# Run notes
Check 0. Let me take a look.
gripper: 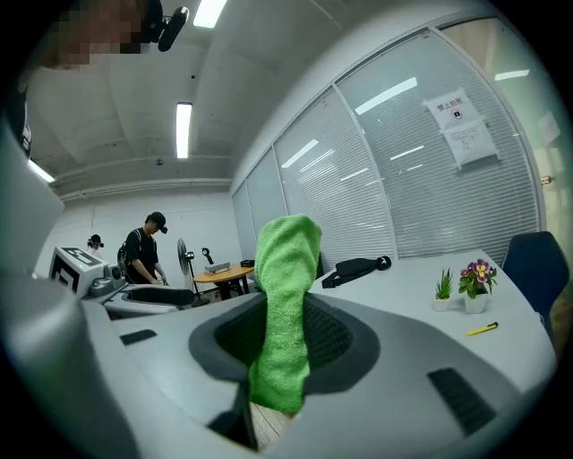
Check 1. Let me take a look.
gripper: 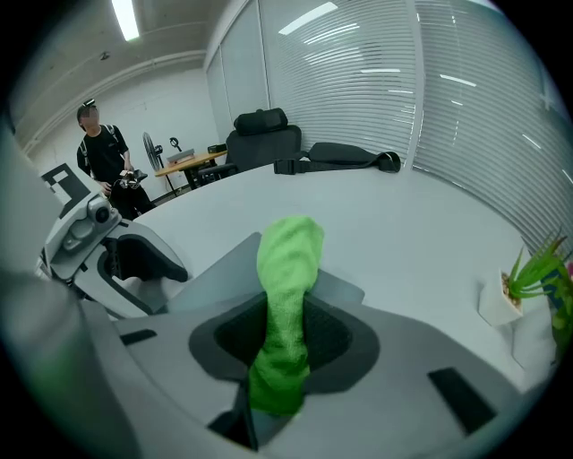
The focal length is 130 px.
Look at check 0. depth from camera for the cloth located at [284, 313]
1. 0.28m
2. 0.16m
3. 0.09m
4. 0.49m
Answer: 3.
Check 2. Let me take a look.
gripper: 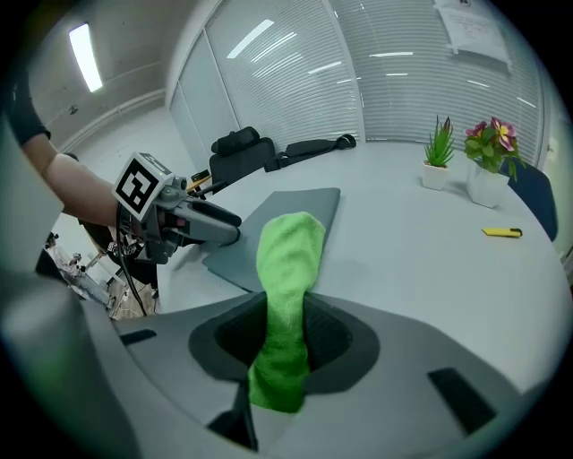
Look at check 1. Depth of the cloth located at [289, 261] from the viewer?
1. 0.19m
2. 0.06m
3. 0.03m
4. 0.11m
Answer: 4.
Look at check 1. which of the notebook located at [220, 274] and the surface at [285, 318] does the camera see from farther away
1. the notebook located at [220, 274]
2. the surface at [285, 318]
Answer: 1.
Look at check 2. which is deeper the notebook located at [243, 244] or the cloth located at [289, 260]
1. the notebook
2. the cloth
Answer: 1.
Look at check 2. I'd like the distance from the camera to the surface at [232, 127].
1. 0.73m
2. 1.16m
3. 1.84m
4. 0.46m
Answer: 2.
